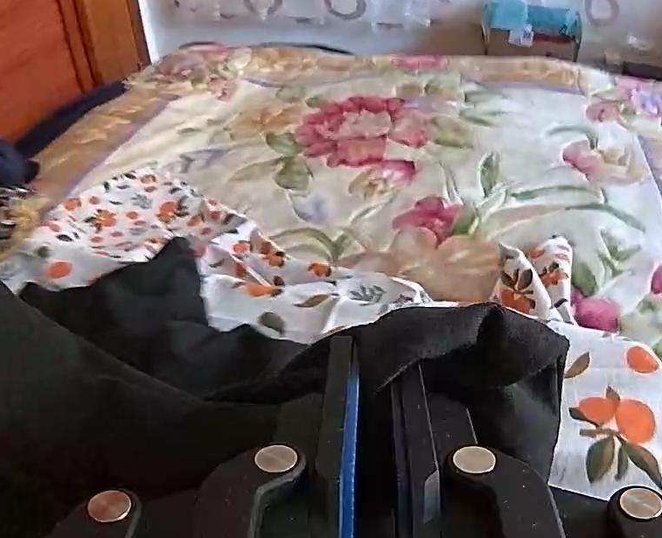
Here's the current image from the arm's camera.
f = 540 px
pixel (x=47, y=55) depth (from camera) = 115 cm
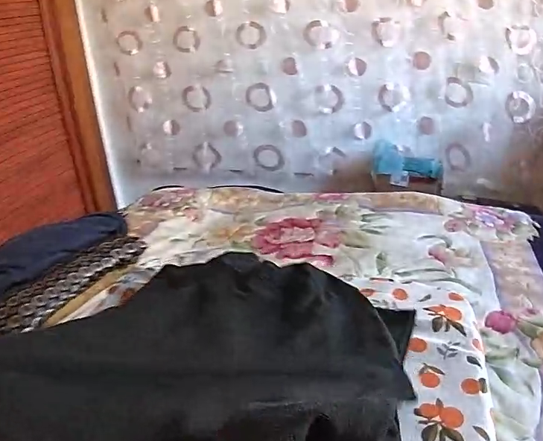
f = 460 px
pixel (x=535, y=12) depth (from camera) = 168 cm
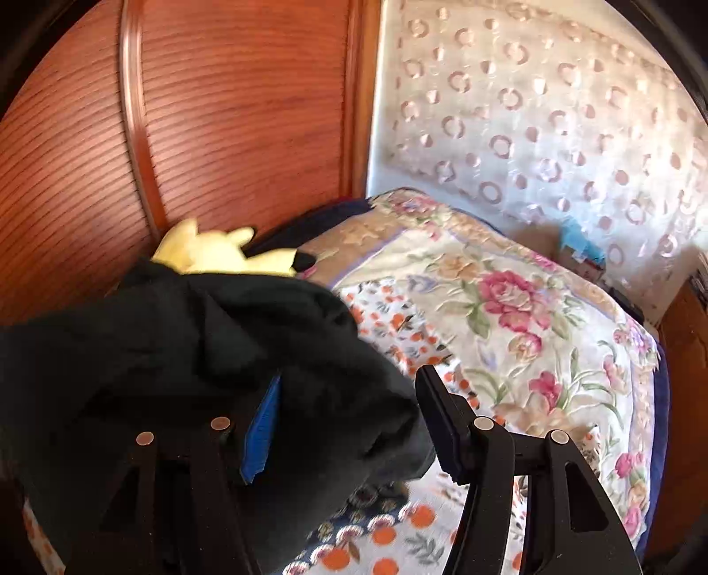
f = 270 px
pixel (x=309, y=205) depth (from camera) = 93 cm
